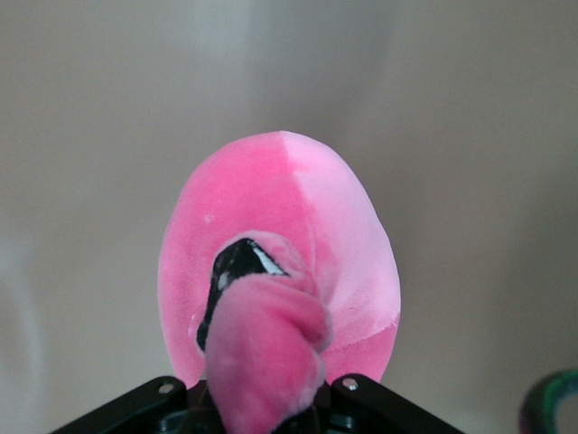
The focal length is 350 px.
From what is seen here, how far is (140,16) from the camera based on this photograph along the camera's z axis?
38.7 cm

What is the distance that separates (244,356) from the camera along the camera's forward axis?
0.111m

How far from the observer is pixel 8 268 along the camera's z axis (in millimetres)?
471

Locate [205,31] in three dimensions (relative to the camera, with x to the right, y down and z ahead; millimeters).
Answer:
(-98, -215, 398)

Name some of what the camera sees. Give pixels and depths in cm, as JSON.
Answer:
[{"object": "toy", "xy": [279, 261], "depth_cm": 13.8}]

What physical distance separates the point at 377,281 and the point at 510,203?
45.7 centimetres

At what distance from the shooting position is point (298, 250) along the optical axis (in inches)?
5.86

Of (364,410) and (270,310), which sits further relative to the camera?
(270,310)

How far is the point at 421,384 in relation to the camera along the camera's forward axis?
620 mm

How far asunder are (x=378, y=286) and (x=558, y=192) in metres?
0.508

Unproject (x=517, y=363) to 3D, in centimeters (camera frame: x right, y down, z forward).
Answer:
(41.1, 26.4, 62.7)

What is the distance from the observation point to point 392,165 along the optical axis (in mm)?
475

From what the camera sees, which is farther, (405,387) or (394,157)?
(405,387)

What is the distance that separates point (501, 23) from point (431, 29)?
9.0 centimetres

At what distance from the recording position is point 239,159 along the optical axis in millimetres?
187

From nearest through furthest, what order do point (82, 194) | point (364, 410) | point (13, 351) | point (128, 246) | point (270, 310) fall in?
point (364, 410) → point (270, 310) → point (82, 194) → point (128, 246) → point (13, 351)

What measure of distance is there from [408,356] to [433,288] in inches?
5.29

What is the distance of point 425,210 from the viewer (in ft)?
1.652
